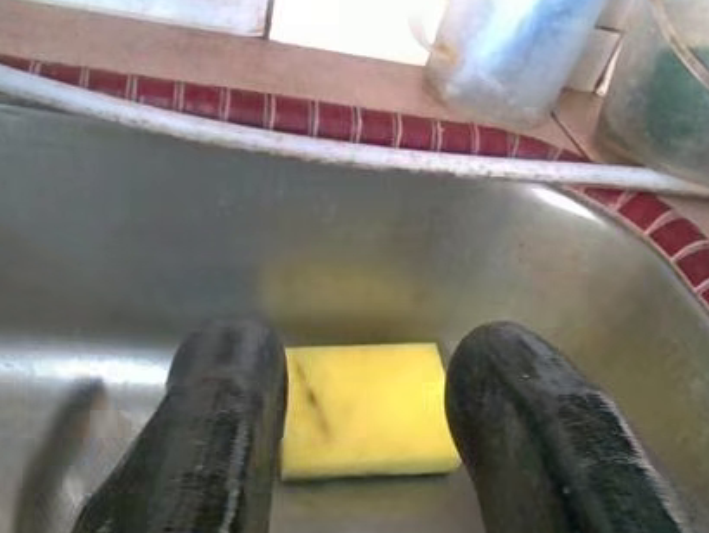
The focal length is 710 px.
<question>Compare the depth of point (393, 156) and point (383, 32). Which is farther?</question>
<answer>point (383, 32)</answer>
<question>What's the distance to point (204, 77) from the camera position?</question>
<answer>31 centimeters</answer>
<question>Can you tell how far point (329, 447) is from the camera?</question>
<answer>33 centimeters</answer>
